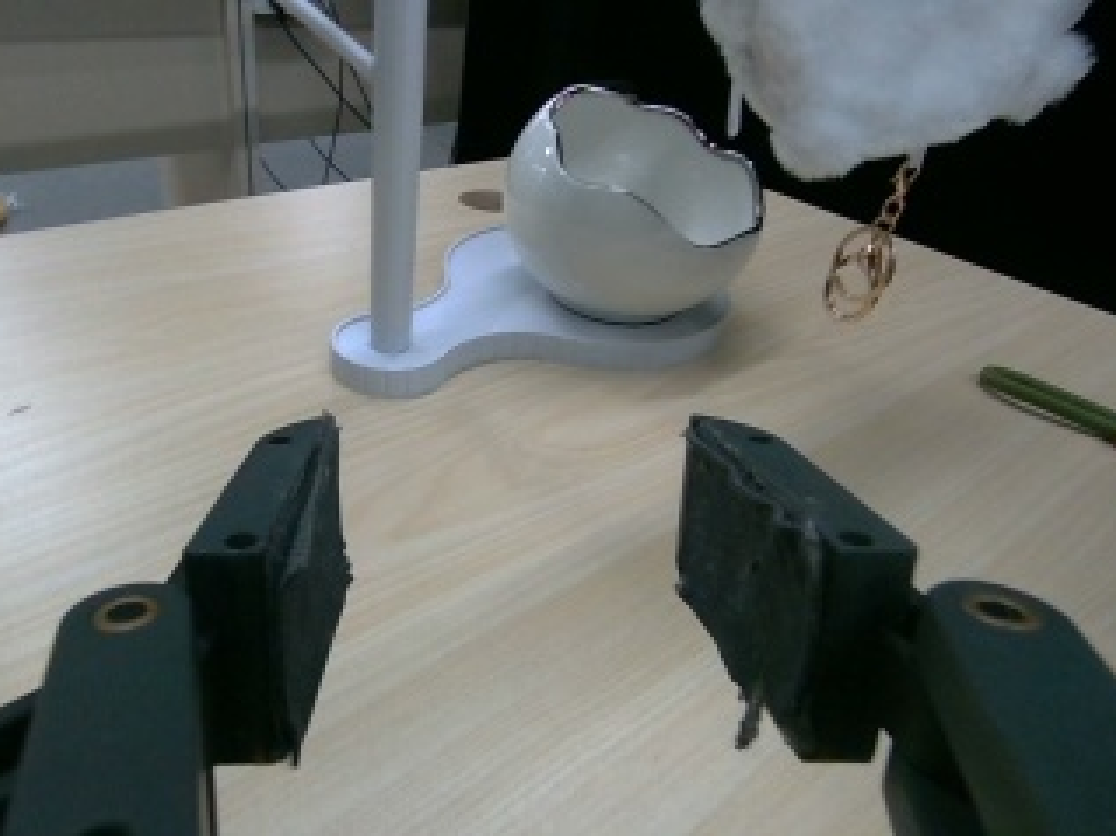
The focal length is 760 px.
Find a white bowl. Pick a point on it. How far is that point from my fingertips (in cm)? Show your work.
Where the fingertips would meet: at (515, 470), depth: about 11.4 cm
White bowl: at (634, 201), depth: about 34.0 cm
Ahead = object depth - fingertip depth = 34.0 - 11.4 = 22.6 cm
Right of the fingertips: about 7.3 cm
Down from the fingertips: about -10.6 cm
Total distance = sqrt(ahead^2 + right^2 + down^2) = sqrt(22.6^2 + 7.3^2 + (-10.6)^2) = 26.0 cm
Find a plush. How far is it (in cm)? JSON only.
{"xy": [869, 78], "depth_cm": 23.5}
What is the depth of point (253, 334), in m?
0.393
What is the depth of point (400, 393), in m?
0.353
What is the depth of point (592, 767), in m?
0.211
